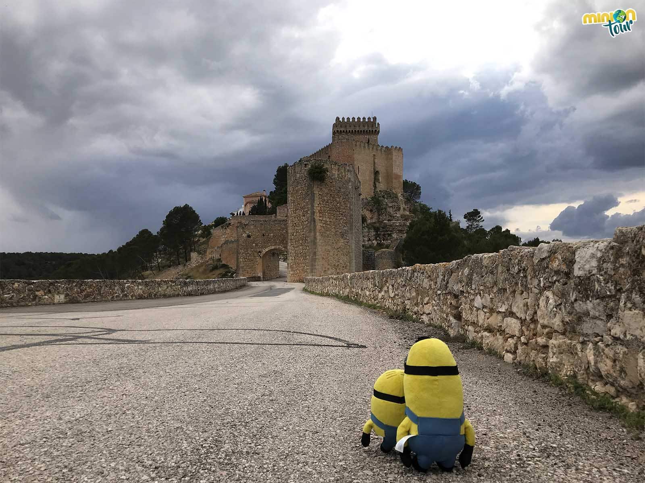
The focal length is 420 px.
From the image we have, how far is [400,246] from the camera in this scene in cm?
4734

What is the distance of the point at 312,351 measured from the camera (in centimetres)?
512

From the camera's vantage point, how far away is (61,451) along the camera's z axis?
89.7 inches

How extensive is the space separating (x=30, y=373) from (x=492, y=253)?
16.9ft

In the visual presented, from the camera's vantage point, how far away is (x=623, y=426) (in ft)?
8.69

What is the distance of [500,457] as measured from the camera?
7.66 ft

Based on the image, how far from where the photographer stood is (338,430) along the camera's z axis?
266cm

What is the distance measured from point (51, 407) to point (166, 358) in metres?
1.62

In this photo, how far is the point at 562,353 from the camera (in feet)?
11.4

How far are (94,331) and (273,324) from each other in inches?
115

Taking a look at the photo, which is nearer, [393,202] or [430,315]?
[430,315]

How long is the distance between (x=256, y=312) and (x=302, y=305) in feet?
7.85

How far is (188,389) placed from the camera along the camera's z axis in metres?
3.38

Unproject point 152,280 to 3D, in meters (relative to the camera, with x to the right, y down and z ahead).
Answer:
(-6.92, 1.59, 17.03)

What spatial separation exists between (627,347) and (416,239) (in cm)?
3837

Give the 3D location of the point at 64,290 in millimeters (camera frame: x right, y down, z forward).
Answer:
(-8614, 1650, 13945)

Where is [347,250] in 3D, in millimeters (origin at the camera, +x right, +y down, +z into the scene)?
(1869, 703, 30953)

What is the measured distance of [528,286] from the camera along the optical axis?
13.4 ft

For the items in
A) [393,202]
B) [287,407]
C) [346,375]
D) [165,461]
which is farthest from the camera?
[393,202]

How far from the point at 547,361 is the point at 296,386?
88.1 inches

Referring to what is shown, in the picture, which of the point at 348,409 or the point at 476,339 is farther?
the point at 476,339

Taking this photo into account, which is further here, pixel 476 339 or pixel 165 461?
pixel 476 339

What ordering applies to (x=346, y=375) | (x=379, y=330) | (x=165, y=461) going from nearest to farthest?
(x=165, y=461), (x=346, y=375), (x=379, y=330)
